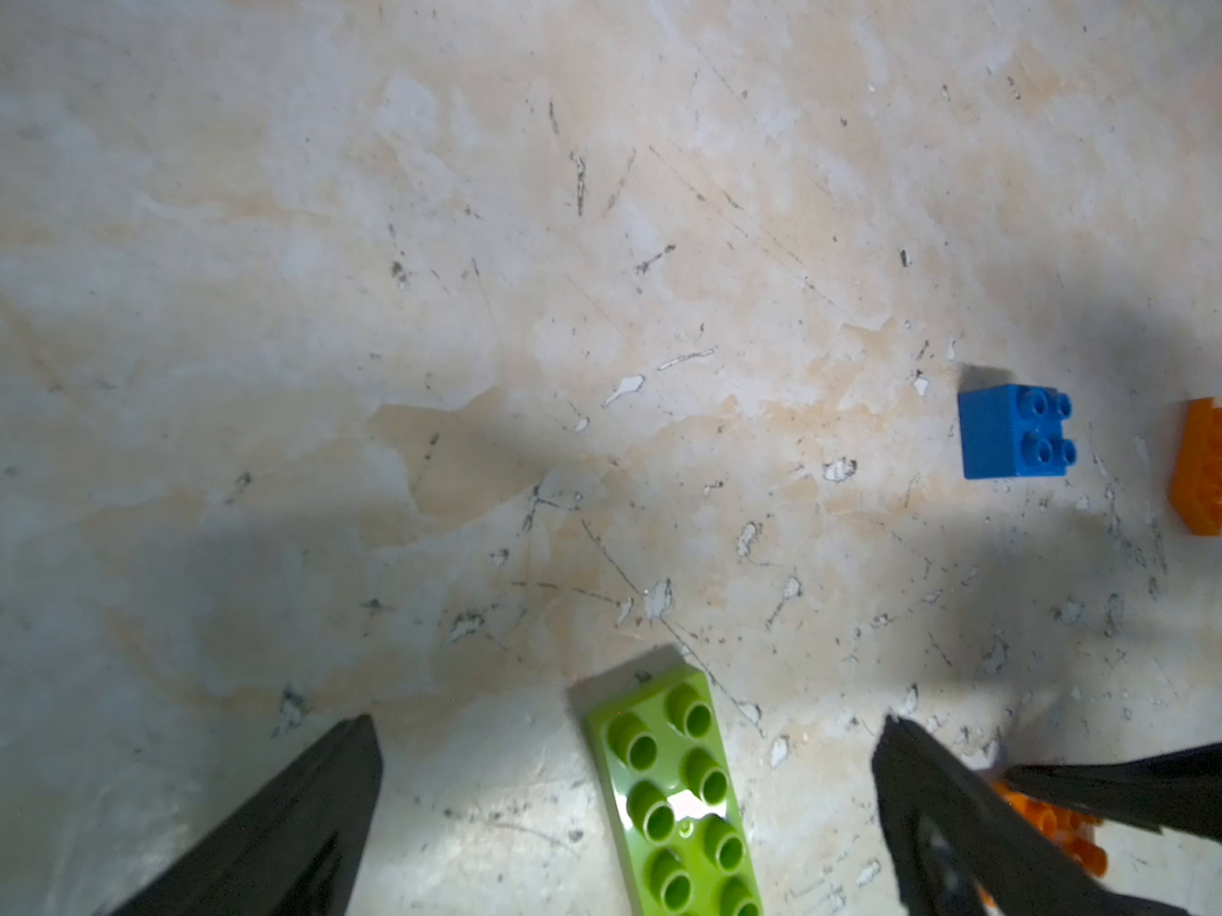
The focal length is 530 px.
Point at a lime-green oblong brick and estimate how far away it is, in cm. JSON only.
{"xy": [669, 788], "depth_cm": 13.1}
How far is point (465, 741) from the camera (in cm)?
12.2
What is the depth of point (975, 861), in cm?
8.0
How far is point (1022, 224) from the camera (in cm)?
23.9
